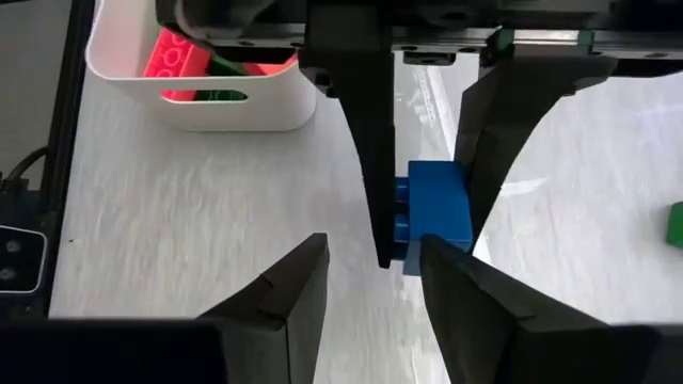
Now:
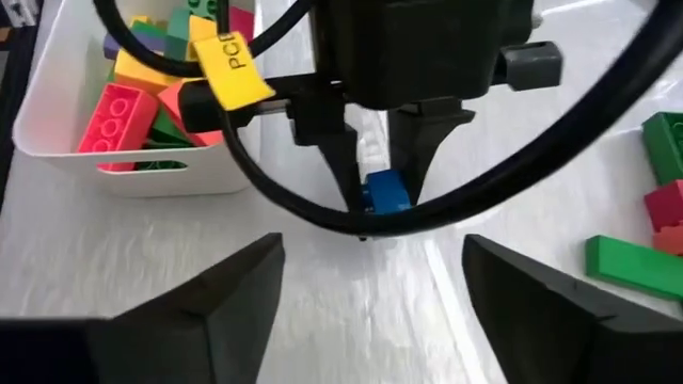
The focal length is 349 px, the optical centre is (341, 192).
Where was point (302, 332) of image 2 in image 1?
[351, 272]
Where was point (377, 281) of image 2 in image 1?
hidden
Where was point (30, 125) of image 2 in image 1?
[100, 49]
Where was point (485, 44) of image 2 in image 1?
moved
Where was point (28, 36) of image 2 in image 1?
out of view
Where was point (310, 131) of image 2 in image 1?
moved
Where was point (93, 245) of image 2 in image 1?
[155, 174]
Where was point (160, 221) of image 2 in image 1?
[217, 155]
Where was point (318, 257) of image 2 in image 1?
hidden
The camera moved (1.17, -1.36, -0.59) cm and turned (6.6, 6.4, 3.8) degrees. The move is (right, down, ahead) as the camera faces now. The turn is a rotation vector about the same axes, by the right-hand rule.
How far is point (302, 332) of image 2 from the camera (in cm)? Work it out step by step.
Match in image 1: (351, 272)
Lens distortion: small
Corrected for the turn = (351, 272) rotated by (-6.6, -6.4, -3.8) degrees = (318, 316)
Disparity in x = 318 − 302 = 16 px
Pixels from centre = 318 − 341 = -23 px
Depth = (focal length × move right − pixels from centre × move ahead) ÷ disparity = (349 × 1.17 − (-23) × (-0.59)) ÷ 16 = (408.33 − 13.57) ÷ 16 = 394.76 ÷ 16 = 24.7 cm
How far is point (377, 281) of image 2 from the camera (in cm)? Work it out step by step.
Match in image 1: hidden, so can't triangulate
Depth ≈ 25.6 cm
